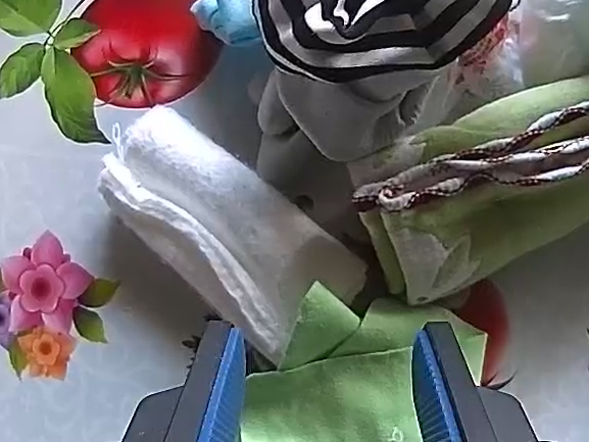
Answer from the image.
the white cloth at pixel column 199, row 208 to the light green cloth at pixel column 431, row 250 dist (centimeters)	8.2
longest side of the white cloth at pixel column 199, row 208 (centimeters)	8.9
camera depth of the small green cloth at pixel column 329, row 425 (centimeters)	21.2
